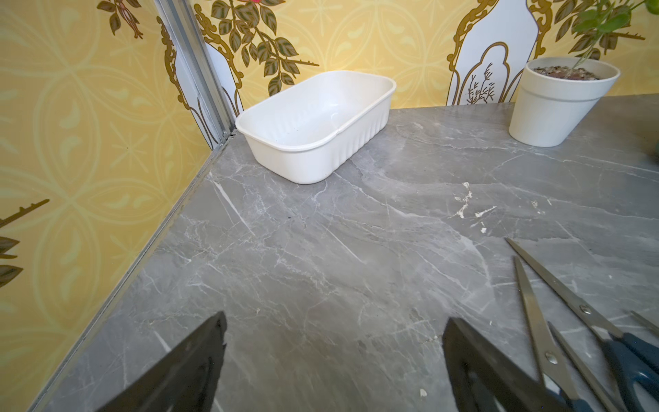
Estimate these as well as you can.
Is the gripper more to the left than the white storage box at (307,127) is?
No.
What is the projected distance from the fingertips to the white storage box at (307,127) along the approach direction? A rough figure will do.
37 cm.
